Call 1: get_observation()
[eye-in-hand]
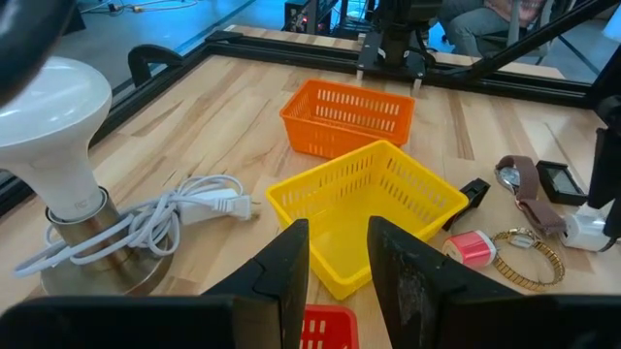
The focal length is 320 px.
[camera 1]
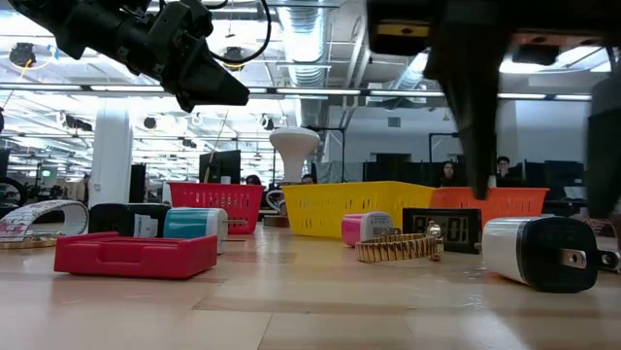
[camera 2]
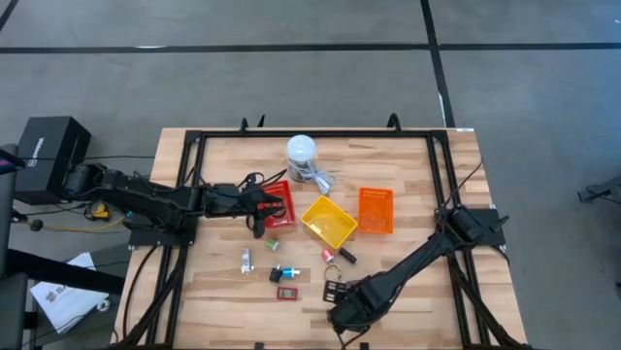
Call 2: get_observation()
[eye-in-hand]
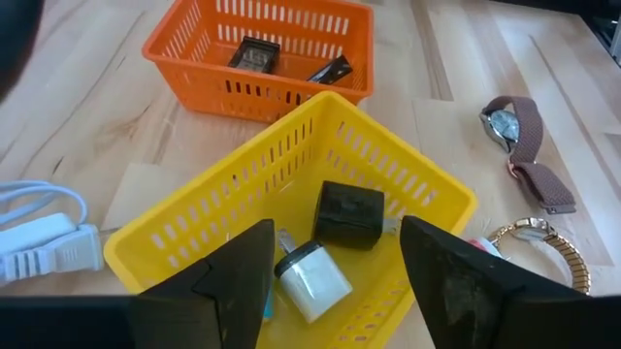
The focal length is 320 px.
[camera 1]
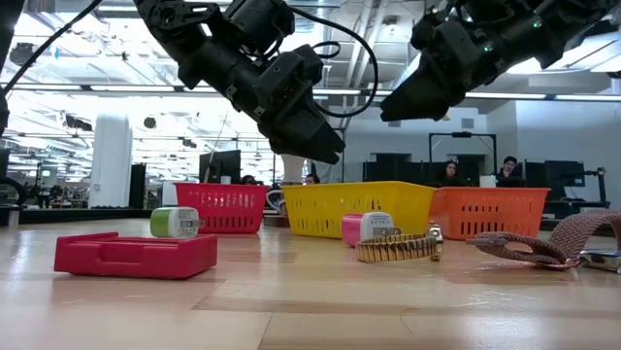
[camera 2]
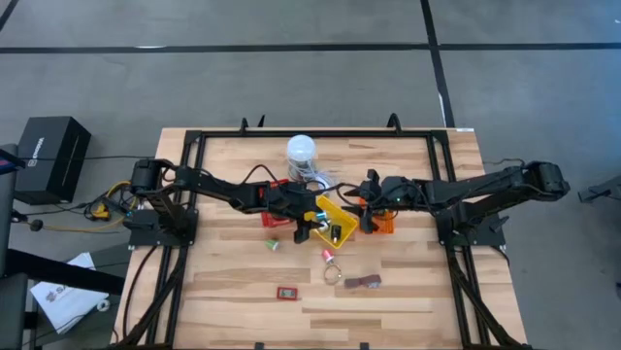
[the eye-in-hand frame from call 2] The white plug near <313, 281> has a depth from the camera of 16.1 cm.
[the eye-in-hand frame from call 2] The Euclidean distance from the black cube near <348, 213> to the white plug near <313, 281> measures 4.3 cm.
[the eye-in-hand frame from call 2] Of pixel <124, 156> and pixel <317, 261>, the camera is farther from pixel <124, 156>.
